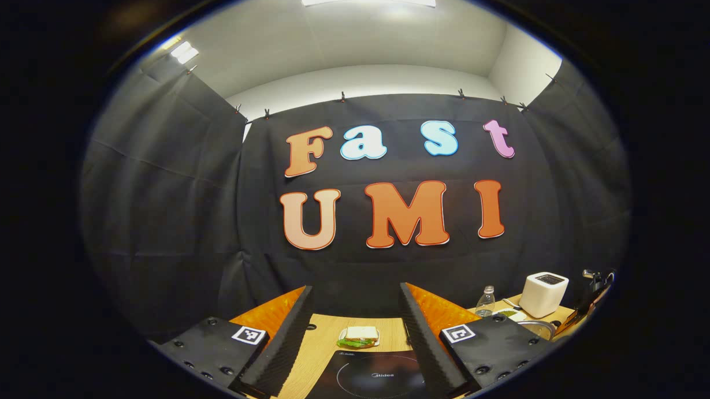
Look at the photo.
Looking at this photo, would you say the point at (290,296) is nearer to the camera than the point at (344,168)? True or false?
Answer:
True
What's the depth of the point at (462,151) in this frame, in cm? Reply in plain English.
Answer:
Roughly 68.2 centimeters.
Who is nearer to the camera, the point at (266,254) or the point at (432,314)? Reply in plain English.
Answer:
Looks like the point at (432,314).
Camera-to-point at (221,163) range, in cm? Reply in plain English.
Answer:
It's about 78.5 centimeters away.
